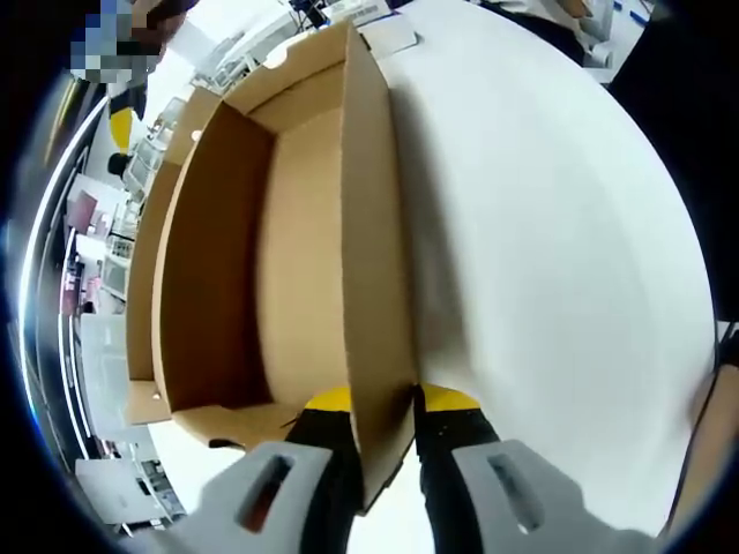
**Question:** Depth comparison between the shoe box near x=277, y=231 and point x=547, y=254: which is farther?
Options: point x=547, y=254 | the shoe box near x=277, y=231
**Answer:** the shoe box near x=277, y=231

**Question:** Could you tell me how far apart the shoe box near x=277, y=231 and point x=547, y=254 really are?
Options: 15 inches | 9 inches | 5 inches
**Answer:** 9 inches

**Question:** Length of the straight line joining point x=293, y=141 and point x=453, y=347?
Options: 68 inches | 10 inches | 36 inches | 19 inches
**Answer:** 10 inches

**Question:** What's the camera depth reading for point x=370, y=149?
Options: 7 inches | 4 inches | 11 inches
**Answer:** 4 inches

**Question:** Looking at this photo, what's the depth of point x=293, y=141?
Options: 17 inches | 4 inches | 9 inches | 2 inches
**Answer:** 9 inches

